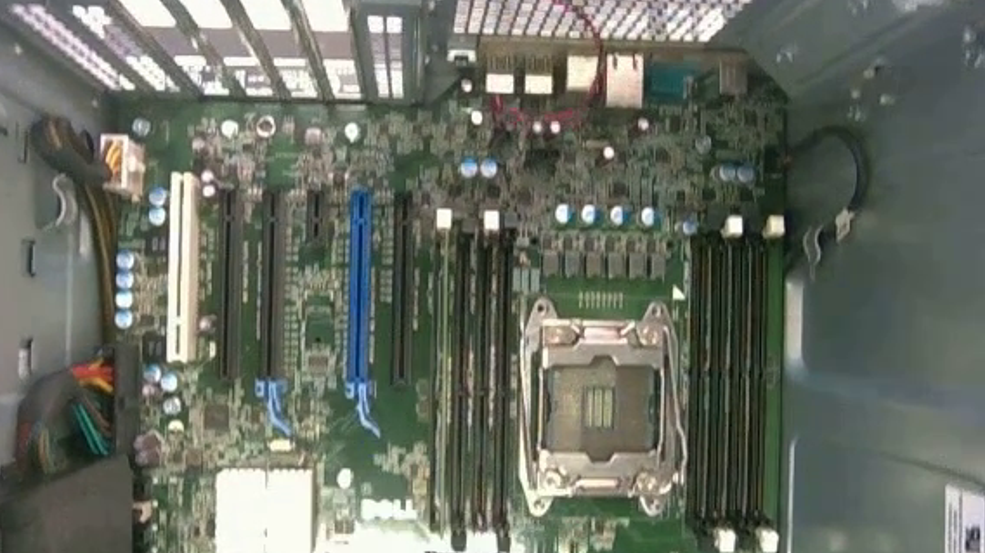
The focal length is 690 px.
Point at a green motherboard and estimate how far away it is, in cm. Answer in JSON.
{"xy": [465, 328], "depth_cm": 33.1}
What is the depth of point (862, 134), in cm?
28.3
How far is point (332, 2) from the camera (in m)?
0.230
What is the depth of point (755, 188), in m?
0.338
